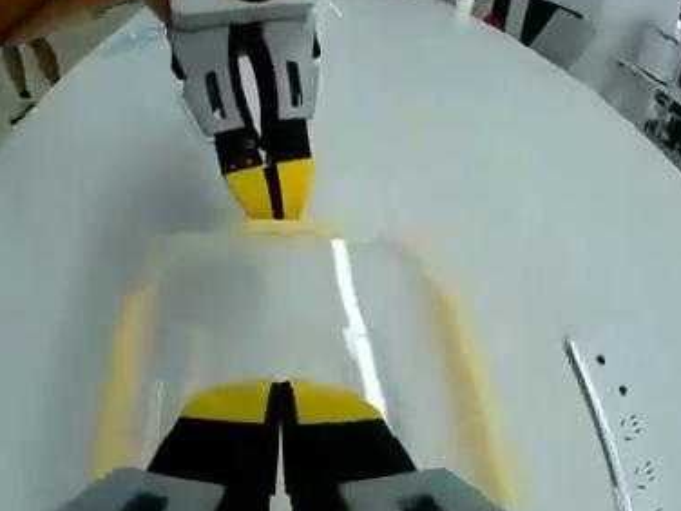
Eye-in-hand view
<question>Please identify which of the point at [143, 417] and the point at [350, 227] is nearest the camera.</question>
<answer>The point at [143, 417]</answer>
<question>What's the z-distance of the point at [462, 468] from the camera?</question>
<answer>187 millimeters</answer>
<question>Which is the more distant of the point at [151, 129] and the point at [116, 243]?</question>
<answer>The point at [151, 129]</answer>
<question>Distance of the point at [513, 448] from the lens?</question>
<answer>197 millimeters</answer>
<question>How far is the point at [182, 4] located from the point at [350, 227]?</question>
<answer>209 millimeters</answer>
